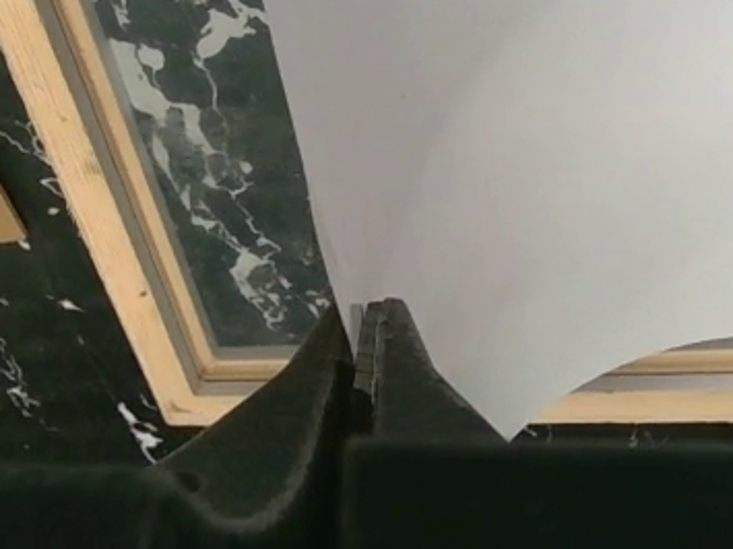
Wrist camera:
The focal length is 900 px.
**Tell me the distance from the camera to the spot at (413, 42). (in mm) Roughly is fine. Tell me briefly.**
Around 237 millimeters.

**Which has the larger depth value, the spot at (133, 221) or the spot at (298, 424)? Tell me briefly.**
Looks like the spot at (133, 221).

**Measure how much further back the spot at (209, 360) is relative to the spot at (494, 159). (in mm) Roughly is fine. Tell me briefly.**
68 millimeters.

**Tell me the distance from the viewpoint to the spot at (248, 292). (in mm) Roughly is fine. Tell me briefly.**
Around 311 millimeters.

